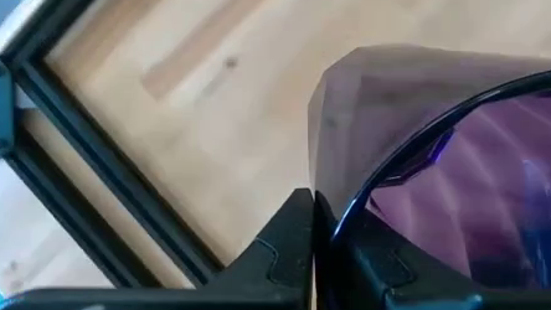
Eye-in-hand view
In camera coordinates, the point at (243, 50) has a depth of 11.8 inches.
From the viewpoint of this photo, the point at (24, 171) is 13.0 inches away.
Comparing the point at (13, 110) with the point at (382, 45), the object at greater depth is the point at (13, 110).
